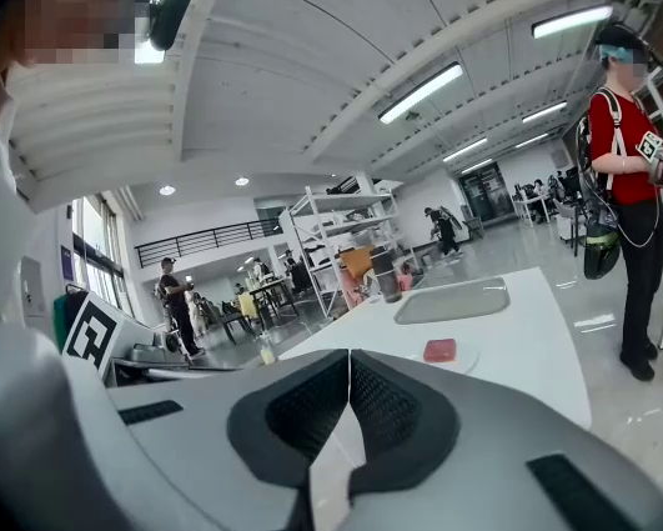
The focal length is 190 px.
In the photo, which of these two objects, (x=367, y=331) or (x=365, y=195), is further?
(x=365, y=195)

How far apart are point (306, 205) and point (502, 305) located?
238.6 cm

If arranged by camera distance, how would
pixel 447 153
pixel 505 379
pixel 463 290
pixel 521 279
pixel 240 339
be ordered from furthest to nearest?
pixel 447 153
pixel 240 339
pixel 463 290
pixel 521 279
pixel 505 379

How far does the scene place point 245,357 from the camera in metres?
2.222

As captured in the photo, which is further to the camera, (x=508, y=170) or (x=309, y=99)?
(x=508, y=170)

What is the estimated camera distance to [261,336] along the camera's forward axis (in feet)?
9.584

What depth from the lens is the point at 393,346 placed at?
463mm

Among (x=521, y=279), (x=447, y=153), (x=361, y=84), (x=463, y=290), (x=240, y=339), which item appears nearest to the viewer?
(x=521, y=279)

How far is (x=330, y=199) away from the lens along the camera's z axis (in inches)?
97.74

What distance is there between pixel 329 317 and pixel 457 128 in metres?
4.651

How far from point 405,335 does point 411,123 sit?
375.4 centimetres

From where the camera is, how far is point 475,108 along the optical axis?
2.109 meters

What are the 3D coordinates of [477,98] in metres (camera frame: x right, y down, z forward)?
(2.437, -2.898, 1.973)

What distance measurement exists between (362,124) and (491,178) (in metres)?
4.303

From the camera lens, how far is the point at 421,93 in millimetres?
1525

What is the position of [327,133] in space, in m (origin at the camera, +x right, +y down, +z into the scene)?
(-0.095, -1.924, 2.409)

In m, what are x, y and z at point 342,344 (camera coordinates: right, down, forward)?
(0.033, 0.259, 0.598)

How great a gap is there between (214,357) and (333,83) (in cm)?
402.8

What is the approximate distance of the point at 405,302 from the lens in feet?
2.302

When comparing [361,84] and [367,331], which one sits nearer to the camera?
[367,331]

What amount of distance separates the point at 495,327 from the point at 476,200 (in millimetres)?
5979

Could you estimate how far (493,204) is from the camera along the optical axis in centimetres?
410.9

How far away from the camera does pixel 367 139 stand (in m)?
3.027
